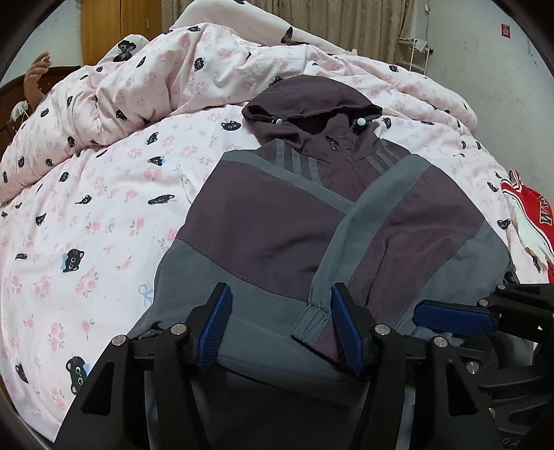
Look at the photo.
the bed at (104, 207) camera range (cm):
19.8
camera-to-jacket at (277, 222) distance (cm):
15.0
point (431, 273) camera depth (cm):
11.9
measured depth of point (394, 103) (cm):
33.9
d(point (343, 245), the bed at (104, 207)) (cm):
26.8
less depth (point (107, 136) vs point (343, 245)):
point (343, 245)
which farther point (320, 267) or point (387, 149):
point (387, 149)
